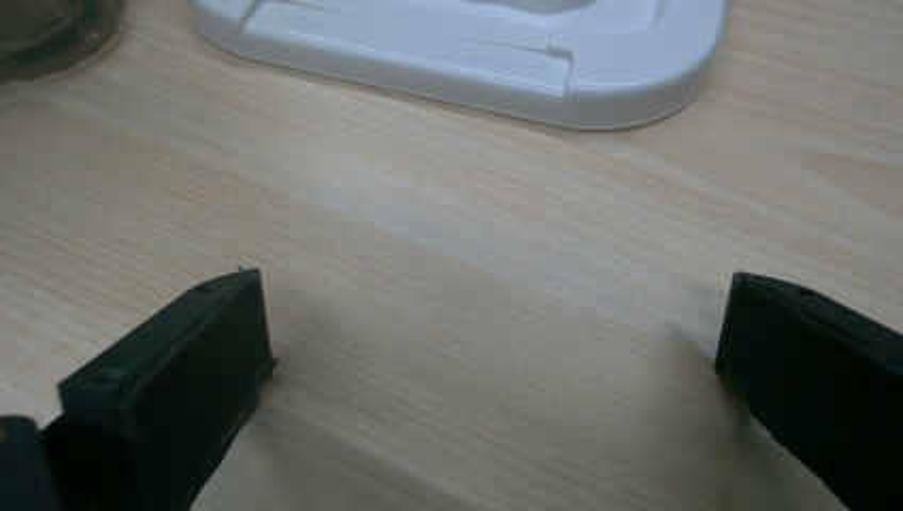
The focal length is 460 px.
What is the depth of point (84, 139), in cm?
12.6
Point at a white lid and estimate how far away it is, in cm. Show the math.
Location: (584, 64)
Edge pixels: (280, 64), (706, 64)
Size in pixels = 706 - 280 = 426 px
Physical size ≈ 11.9 cm
Distance = focal length · physical size / size in pixels = 460 · 11.9 / 426 = 12.8 cm
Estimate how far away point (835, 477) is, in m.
0.07
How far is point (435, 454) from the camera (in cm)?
8.9
